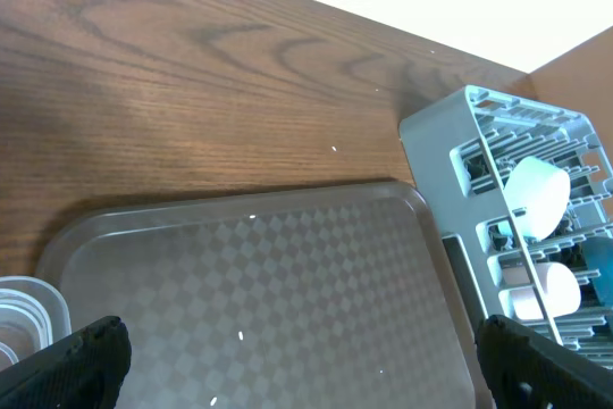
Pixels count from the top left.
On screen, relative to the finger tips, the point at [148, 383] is lower.
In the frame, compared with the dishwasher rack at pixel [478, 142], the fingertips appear lower.
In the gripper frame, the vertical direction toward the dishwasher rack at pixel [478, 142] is down.
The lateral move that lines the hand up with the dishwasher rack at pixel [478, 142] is 21.2 centimeters right.
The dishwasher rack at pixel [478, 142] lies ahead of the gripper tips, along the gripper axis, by 35.8 centimeters.
